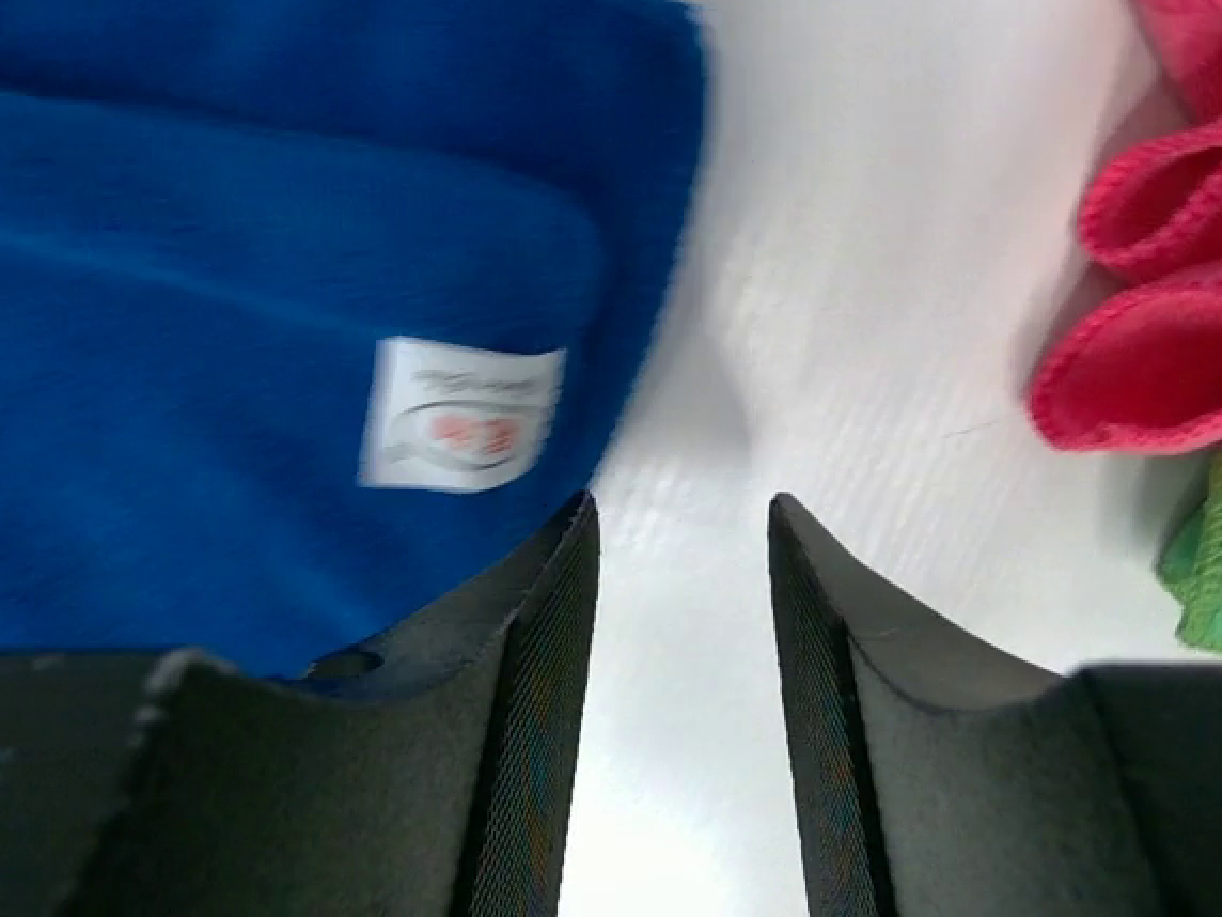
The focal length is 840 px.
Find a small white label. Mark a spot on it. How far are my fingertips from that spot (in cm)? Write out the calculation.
Where the fingertips would meet: pixel (686, 504), depth ≈ 14.9 cm
Small white label: pixel (458, 424), depth ≈ 14.3 cm
Forward = object depth - fingertip depth = 14.3 - 14.9 = -0.6 cm
Right of the fingertips ≈ -3.9 cm
Down from the fingertips ≈ -1.4 cm
Total distance = sqrt(forward^2 + right^2 + down^2) = sqrt((-0.6)^2 + (-3.9)^2 + (-1.4)^2) = 4.2 cm
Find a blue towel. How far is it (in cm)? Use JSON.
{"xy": [315, 125], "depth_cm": 13.0}
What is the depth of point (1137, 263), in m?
0.150
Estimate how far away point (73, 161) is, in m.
0.122
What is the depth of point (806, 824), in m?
0.103
